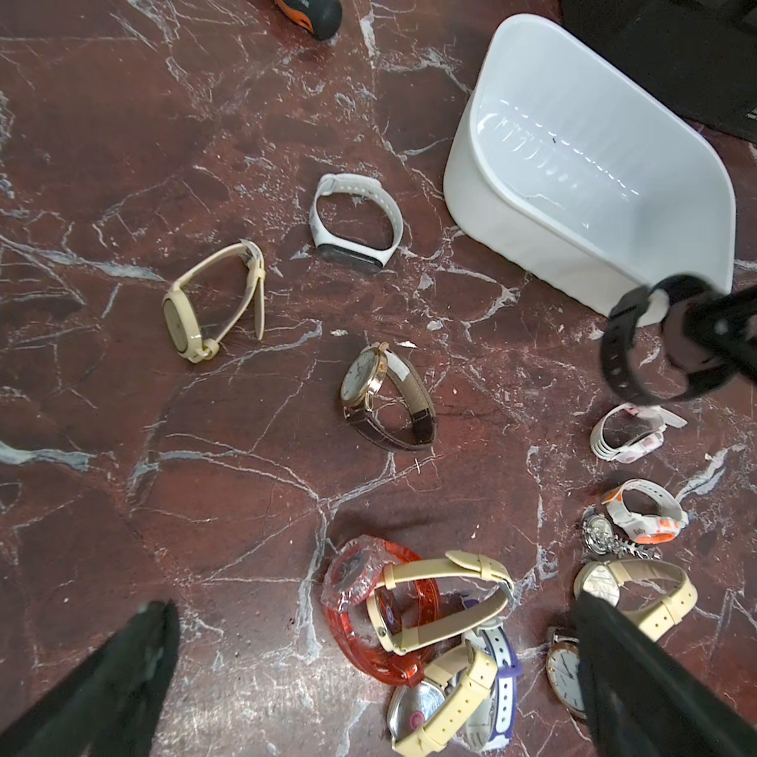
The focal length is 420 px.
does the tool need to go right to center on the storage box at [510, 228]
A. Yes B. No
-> A. Yes
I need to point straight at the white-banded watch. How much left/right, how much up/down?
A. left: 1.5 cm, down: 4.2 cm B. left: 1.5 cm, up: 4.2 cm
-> B. left: 1.5 cm, up: 4.2 cm
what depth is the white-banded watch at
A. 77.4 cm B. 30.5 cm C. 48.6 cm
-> B. 30.5 cm
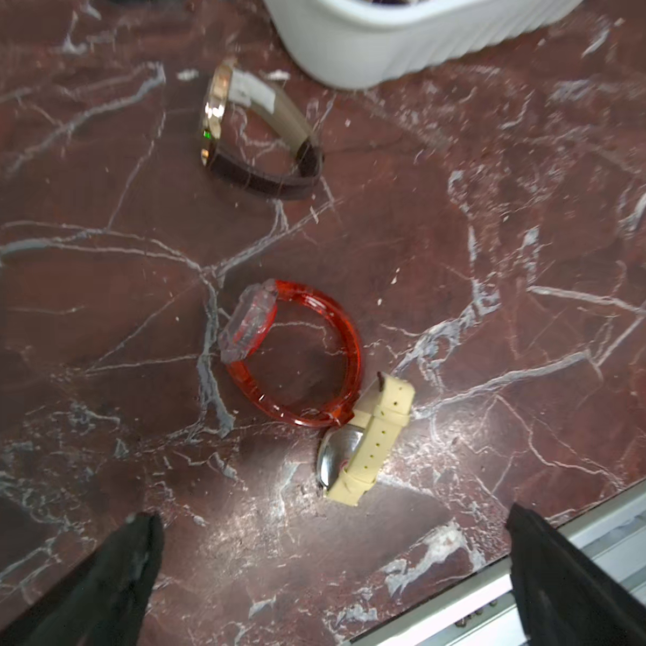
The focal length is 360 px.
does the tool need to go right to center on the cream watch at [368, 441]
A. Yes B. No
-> A. Yes
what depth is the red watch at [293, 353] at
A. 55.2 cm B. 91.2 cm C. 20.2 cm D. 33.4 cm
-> C. 20.2 cm
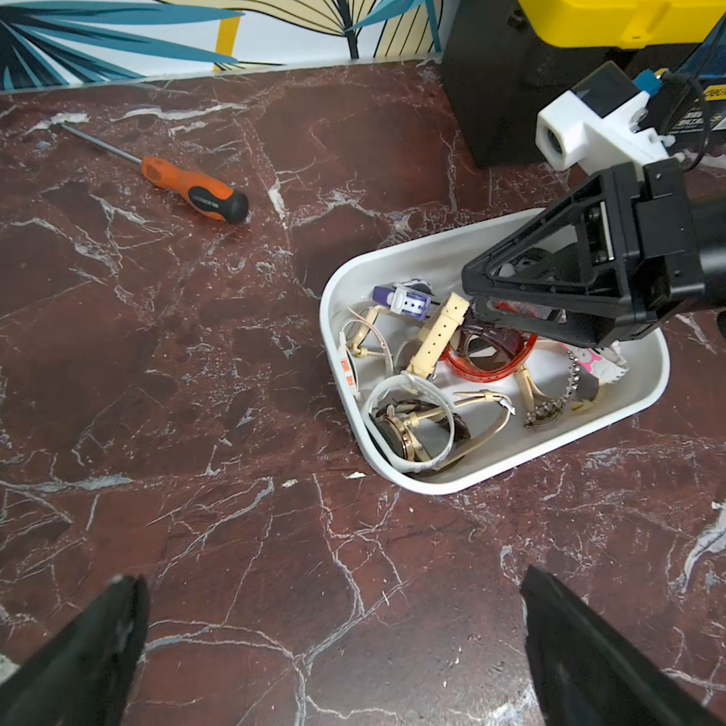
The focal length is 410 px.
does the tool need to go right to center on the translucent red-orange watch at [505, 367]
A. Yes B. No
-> A. Yes
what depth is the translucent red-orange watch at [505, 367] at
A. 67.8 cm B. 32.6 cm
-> B. 32.6 cm
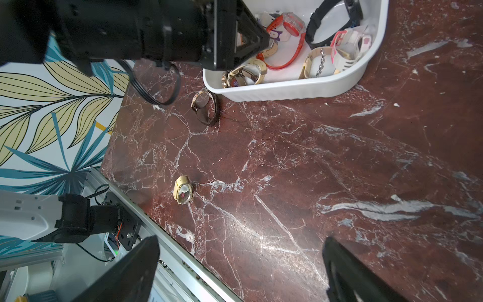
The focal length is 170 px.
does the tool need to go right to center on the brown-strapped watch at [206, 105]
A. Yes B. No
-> B. No
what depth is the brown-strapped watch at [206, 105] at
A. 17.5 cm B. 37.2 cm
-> B. 37.2 cm
